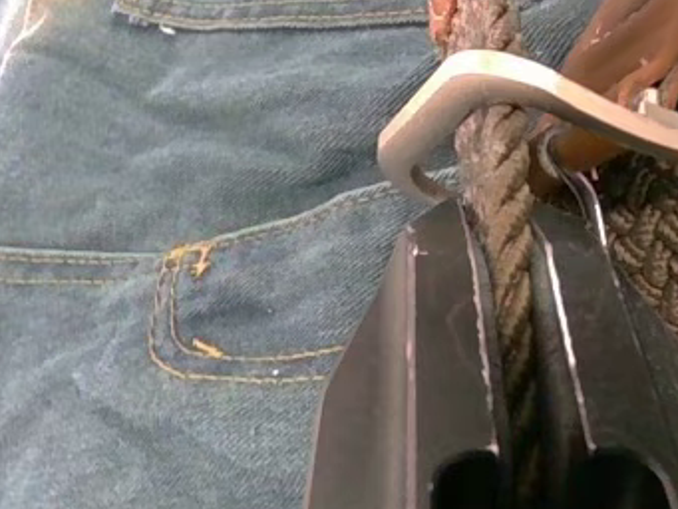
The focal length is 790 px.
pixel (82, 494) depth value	20.8 cm
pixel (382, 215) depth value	18.0 cm
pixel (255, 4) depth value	25.4 cm
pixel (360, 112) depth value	20.1 cm
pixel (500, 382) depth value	6.3 cm
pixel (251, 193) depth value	21.7 cm
